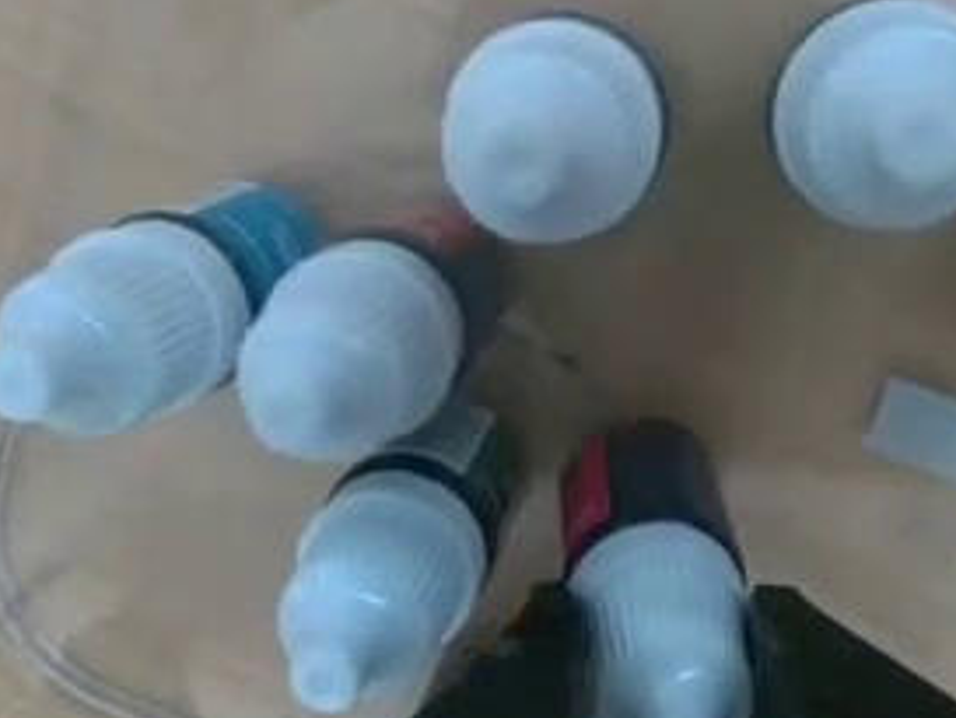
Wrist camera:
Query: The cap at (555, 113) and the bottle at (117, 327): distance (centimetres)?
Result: 4.2 centimetres
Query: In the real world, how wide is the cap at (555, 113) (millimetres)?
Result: 18 millimetres
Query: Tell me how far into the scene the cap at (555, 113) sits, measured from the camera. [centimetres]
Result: 8.5 centimetres
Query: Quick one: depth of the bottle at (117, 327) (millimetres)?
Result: 96 millimetres
